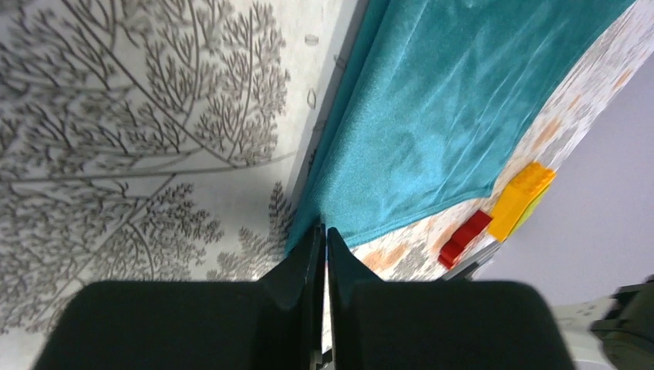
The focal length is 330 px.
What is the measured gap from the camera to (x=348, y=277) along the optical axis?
0.282ft

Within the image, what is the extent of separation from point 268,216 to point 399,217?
0.348 ft

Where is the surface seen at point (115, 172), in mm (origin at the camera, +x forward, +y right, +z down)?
(76, -49, -4)

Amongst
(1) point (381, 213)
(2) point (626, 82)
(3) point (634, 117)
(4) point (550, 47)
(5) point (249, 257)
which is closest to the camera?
(5) point (249, 257)

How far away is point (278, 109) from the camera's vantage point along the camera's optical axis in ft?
0.318

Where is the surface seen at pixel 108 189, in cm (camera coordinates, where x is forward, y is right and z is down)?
(7.7, -5.2, 0.0)

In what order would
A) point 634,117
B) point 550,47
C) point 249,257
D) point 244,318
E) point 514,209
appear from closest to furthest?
point 244,318 → point 249,257 → point 550,47 → point 514,209 → point 634,117

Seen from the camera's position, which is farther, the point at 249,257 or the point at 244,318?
the point at 249,257

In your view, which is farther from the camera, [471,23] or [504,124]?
[504,124]

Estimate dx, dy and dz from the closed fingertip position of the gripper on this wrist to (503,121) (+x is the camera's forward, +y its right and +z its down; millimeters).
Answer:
(80, 124, -66)

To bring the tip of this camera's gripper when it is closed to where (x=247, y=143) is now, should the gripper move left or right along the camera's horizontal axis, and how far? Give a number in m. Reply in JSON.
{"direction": "left", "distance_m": 0.021}

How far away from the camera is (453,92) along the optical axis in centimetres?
16.0

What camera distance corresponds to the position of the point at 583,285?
729 millimetres

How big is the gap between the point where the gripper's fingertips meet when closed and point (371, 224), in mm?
42

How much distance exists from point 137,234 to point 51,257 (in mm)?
19

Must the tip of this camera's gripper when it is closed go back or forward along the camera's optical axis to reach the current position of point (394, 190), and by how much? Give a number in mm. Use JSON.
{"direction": "forward", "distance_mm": 28}

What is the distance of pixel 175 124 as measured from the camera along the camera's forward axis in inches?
3.10

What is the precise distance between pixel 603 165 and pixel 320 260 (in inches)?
31.97

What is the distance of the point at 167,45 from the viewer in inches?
2.65

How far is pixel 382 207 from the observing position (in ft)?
0.591

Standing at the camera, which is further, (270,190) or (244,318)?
(270,190)

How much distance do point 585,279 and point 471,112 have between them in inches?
30.12

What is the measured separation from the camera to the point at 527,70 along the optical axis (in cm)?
20.6

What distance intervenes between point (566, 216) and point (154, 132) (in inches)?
34.48

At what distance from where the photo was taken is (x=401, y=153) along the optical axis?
0.524ft

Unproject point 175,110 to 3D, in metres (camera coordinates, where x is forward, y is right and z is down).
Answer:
(0.077, -0.036, -0.018)
